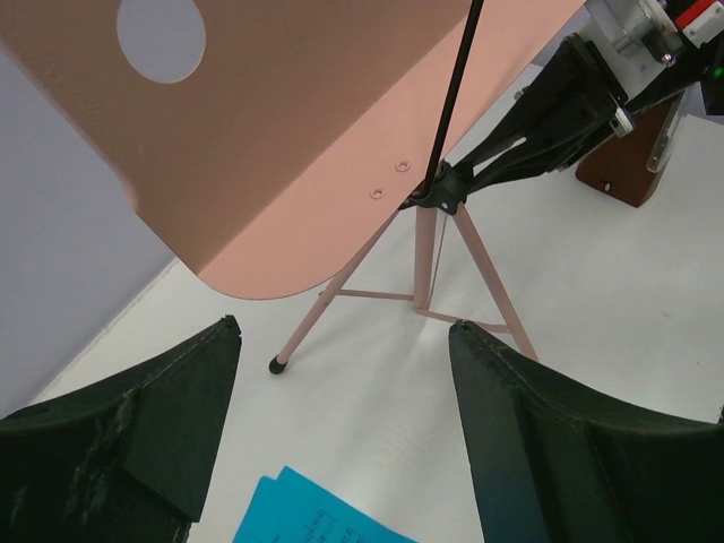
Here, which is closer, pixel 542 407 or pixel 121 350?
pixel 542 407

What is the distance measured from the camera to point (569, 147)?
0.335 m

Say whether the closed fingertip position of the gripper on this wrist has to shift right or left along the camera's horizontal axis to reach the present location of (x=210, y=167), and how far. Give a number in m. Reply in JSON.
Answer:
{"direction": "left", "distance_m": 0.037}

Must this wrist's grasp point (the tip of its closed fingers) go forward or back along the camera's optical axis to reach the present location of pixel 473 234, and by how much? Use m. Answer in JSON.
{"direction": "forward", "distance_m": 0.220}

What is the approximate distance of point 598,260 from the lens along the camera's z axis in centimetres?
61.1

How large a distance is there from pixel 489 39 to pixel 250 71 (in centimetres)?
9.6

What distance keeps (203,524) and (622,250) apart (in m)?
0.637

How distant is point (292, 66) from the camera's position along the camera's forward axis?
0.126 metres

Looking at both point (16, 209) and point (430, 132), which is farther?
point (16, 209)

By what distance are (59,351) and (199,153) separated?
1.971ft

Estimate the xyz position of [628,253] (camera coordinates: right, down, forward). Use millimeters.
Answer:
(367, -32, 612)

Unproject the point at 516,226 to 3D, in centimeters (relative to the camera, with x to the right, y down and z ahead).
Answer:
(22.2, -7.4, 64.9)

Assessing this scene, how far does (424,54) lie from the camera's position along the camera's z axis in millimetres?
162

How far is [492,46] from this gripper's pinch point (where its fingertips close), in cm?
11.7

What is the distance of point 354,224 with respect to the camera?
0.134 metres

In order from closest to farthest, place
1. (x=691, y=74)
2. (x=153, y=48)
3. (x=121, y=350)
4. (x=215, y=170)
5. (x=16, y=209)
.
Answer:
(x=215, y=170), (x=691, y=74), (x=16, y=209), (x=153, y=48), (x=121, y=350)

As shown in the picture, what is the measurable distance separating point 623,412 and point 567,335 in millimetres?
533

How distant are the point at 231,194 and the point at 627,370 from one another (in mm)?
555

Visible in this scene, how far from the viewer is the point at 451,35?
0.166 metres

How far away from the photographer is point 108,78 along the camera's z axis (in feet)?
0.313

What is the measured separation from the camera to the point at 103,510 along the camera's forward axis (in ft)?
0.234

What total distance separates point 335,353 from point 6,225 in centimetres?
38.8

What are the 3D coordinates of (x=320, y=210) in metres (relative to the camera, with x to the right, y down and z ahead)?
(-0.014, -0.021, 0.138)

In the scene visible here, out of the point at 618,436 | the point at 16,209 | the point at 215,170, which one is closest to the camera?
the point at 618,436

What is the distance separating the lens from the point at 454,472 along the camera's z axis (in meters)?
0.491

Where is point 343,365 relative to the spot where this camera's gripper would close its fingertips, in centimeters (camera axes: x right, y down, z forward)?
(-2.1, 9.4, 41.5)
